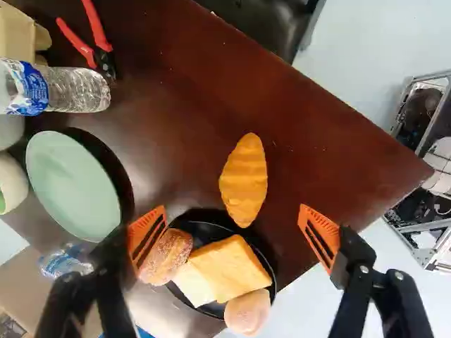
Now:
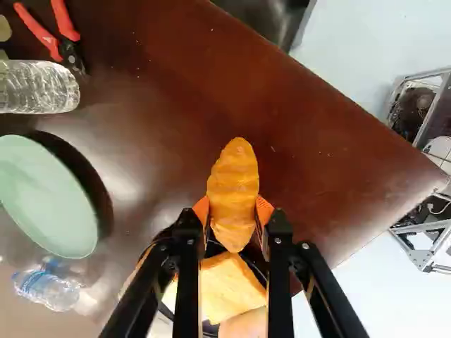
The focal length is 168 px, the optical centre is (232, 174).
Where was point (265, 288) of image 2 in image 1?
[268, 271]
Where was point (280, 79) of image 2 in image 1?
[281, 85]
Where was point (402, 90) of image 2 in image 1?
[410, 91]
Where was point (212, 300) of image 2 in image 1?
[220, 279]
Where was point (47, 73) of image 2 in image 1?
[85, 78]
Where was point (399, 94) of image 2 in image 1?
[408, 95]
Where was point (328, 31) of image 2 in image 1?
[336, 33]
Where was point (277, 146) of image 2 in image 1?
[279, 142]
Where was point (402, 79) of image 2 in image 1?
[410, 80]
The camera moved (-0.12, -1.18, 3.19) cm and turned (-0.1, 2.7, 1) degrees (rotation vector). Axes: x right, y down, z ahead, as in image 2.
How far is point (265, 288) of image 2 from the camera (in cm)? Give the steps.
Same point in image 1: (268, 271)
Lens distortion: small
With the camera's turn undone = (268, 271) rotated by (0.1, -2.7, -1) degrees = (261, 269)
Parallax in y = 269 - 288 = -19 px
Pixels from centre = 269 - 174 = 95 px
Depth = (focal length * move down - pixels from centre * move ahead) / parallax = (168 * (-1.18) - 95 * 3.19) / (-19) = (-198.24 - 303.05) / (-19) = -501.29 / (-19) = 26.4 cm
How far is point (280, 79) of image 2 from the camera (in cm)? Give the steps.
Same point in image 1: (281, 85)
Lens distortion: small
With the camera's turn undone = (281, 85) rotated by (0.1, -2.7, -1) degrees = (271, 85)
Parallax in x = 271 - 280 = -9 px, too small to triangulate
Depth ≈ 17.3 cm
